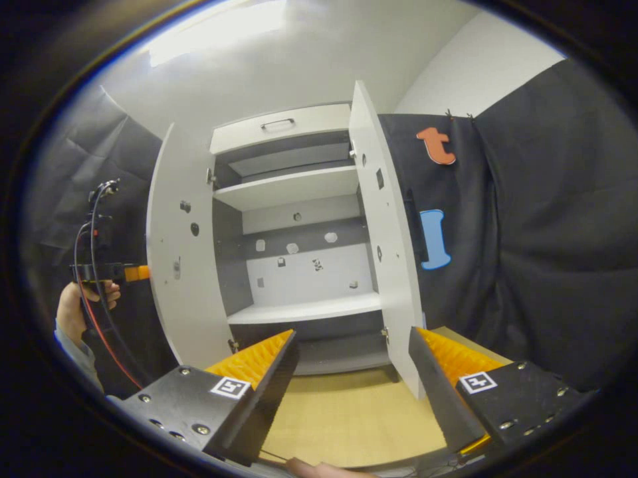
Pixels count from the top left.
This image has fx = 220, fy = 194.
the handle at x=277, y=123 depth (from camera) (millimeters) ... 605
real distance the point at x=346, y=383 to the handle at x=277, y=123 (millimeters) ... 1051
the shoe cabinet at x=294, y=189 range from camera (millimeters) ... 722
